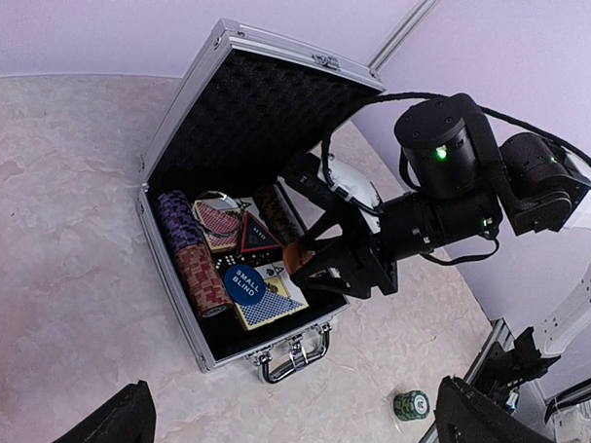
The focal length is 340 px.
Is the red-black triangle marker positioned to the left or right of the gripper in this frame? Left
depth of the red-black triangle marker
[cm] 40.0 centimetres
